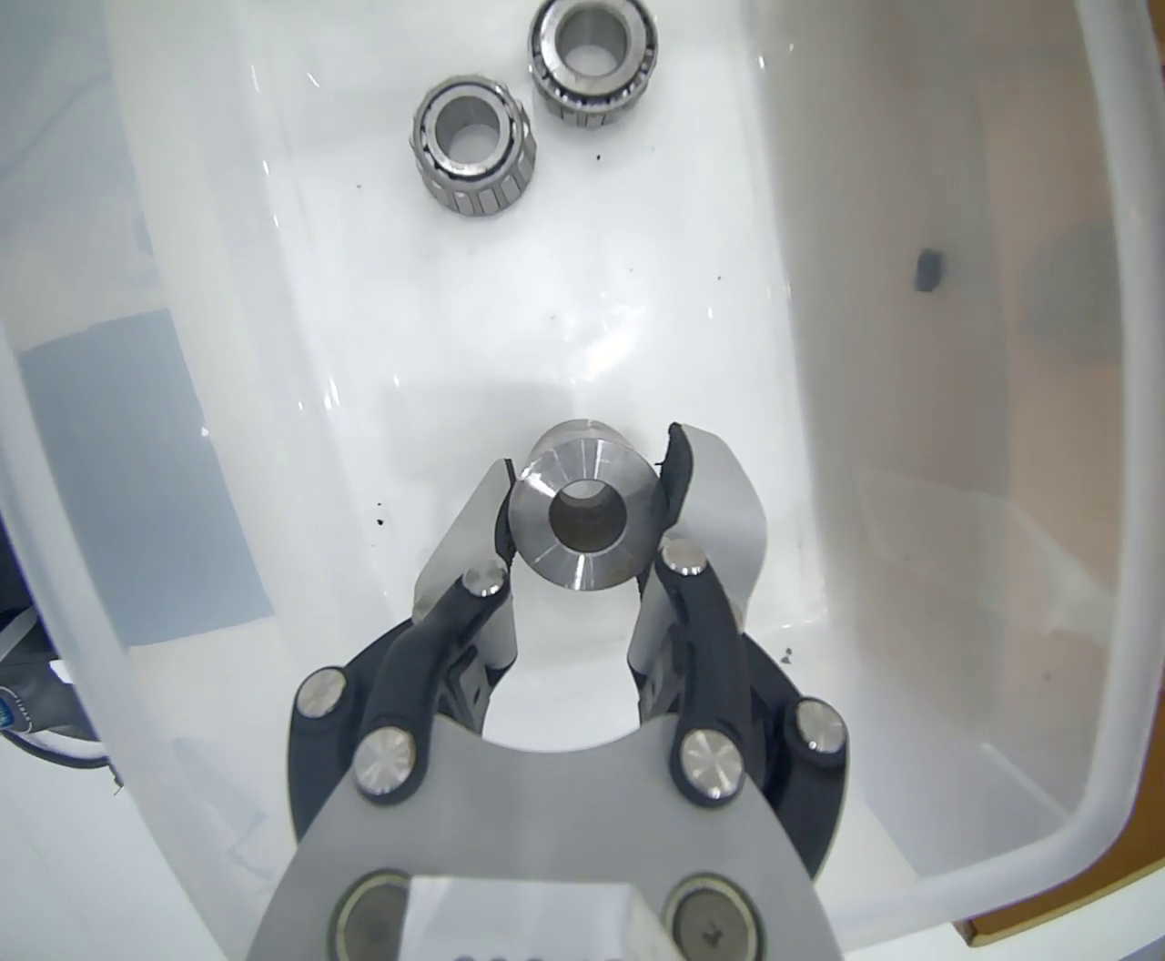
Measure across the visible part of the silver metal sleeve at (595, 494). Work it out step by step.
Physical size ≈ 4.0 cm
Opposite edges: (552, 582), (624, 437)
Apparent size = √((624 − 552)² + (582 − 437)²) = 162 px
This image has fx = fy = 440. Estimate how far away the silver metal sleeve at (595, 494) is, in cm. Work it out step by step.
Distance = focal length × physical size / apparent size = 440 × 4.0 / 162 = 10.9 cm
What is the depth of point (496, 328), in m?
0.150
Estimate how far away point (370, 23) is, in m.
0.132
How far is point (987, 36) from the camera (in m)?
0.069
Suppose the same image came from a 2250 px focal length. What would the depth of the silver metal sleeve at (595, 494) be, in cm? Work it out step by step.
Distance = focal length × physical size / apparent size = 2250 × 4.0 / 162 = 55.6 cm
